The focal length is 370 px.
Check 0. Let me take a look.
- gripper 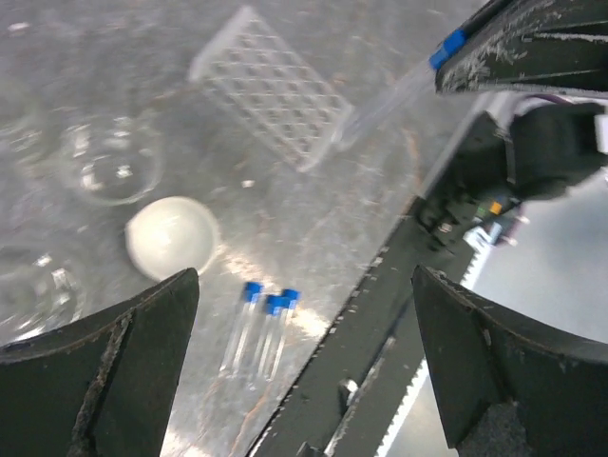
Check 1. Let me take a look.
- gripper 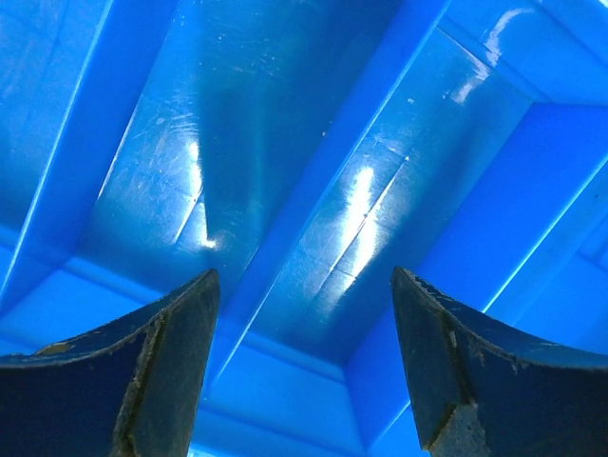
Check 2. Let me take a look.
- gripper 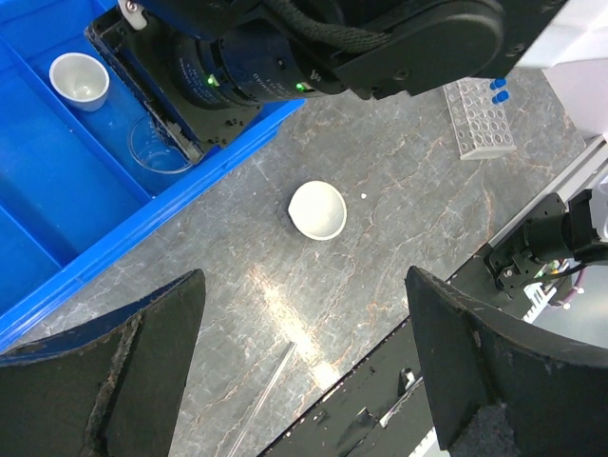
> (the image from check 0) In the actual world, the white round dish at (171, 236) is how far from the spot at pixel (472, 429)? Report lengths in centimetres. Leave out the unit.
25.0
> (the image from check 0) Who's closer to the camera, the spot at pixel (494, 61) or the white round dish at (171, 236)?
spot at pixel (494, 61)
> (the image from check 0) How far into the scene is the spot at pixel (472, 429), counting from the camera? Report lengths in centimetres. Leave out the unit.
9.6
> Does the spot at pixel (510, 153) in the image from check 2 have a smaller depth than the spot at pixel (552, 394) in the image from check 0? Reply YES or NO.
NO
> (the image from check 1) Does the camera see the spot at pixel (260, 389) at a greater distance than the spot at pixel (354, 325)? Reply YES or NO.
NO
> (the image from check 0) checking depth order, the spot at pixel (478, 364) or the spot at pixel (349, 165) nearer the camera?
spot at pixel (478, 364)
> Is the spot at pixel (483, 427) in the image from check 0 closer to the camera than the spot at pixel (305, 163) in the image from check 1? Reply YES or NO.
YES
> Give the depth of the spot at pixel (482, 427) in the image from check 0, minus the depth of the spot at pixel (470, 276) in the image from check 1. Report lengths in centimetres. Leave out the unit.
-7.9
